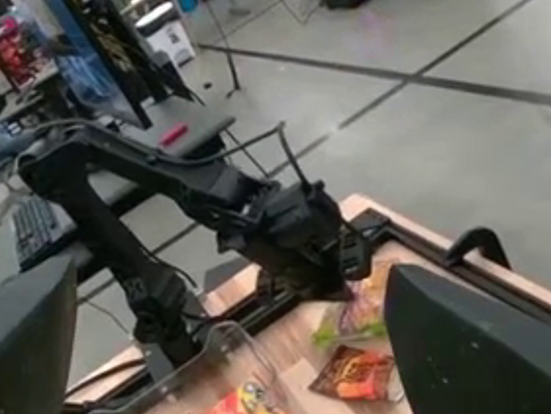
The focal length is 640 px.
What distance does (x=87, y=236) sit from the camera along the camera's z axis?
0.862 meters

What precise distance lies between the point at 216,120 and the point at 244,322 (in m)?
0.577

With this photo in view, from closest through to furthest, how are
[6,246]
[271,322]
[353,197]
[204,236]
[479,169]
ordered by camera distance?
[271,322], [353,197], [6,246], [479,169], [204,236]

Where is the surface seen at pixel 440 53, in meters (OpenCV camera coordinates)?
(0.921, -0.876, 3.791)

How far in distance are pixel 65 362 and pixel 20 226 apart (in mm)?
1634

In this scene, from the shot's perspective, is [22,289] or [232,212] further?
[232,212]

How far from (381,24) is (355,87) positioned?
3.140ft

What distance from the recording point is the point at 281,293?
40.16 inches

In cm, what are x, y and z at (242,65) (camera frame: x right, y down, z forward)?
(-29.0, -117.6, 530.1)

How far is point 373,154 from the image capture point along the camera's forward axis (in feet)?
10.422

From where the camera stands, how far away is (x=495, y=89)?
3.200 meters

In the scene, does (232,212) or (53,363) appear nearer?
(53,363)

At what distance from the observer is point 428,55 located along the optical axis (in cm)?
382.9

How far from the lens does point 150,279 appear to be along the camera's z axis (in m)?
0.899

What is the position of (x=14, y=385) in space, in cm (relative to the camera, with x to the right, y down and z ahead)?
(-3.1, 2.2, 7.3)

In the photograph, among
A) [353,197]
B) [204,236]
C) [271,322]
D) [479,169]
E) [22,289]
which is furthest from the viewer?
[204,236]

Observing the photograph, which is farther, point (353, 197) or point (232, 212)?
point (353, 197)

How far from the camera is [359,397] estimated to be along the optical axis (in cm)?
80.0

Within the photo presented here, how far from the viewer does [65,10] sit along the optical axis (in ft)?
3.691

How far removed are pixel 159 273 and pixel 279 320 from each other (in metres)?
0.202

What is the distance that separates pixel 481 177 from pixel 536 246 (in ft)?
1.645

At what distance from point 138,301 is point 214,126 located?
1.993 ft

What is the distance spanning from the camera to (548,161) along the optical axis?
2.571m
